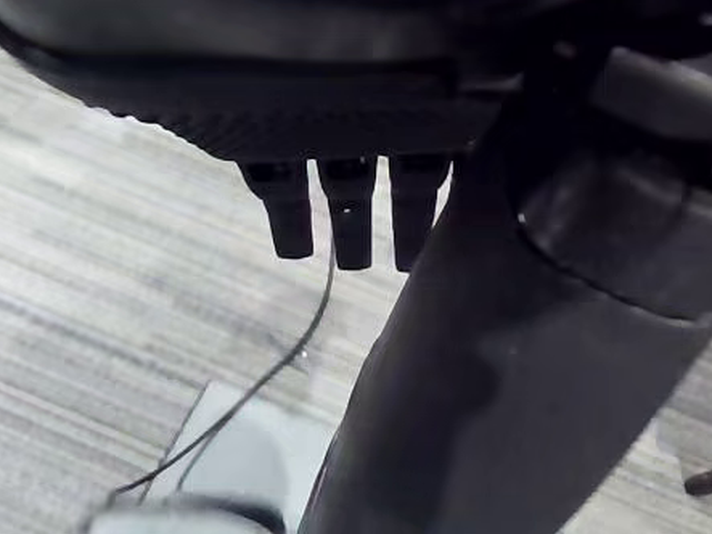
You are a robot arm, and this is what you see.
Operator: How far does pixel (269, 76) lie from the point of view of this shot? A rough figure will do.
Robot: 6 centimeters
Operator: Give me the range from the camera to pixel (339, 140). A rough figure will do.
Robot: 8 centimeters
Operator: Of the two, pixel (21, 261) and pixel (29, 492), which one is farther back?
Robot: pixel (21, 261)
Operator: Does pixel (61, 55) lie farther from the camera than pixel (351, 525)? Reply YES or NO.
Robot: NO
